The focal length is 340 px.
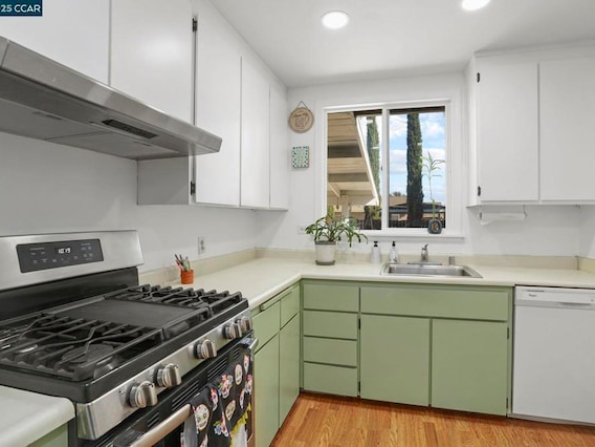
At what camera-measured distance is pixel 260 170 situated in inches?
94.1

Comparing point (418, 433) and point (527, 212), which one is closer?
point (418, 433)

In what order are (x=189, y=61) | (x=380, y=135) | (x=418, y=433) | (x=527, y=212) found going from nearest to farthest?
(x=189, y=61)
(x=418, y=433)
(x=527, y=212)
(x=380, y=135)

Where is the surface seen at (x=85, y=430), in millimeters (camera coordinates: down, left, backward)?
(421, 431, -703)

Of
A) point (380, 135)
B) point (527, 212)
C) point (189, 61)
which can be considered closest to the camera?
point (189, 61)

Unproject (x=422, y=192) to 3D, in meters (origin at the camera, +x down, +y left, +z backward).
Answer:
(-0.27, -1.09, -2.86)

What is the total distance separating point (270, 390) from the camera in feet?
5.85

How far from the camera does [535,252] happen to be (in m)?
2.47

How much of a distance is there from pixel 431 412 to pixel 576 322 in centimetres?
104

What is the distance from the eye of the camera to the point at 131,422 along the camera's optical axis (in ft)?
2.63

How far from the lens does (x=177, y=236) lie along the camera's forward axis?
1987 millimetres

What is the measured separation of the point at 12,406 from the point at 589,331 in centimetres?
257

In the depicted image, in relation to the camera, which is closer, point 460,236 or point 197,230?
point 197,230

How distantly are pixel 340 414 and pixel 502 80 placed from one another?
8.23 feet

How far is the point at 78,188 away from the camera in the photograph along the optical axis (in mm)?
1423

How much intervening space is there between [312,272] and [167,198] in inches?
44.7

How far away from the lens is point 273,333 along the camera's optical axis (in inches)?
71.7

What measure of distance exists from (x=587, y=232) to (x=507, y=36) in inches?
57.8

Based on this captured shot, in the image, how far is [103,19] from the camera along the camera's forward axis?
113cm

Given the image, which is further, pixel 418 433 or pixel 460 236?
pixel 460 236

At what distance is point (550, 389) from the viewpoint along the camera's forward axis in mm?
1957

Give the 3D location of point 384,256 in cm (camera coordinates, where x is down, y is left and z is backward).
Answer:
(28, -74, -281)

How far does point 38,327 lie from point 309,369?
1692 mm
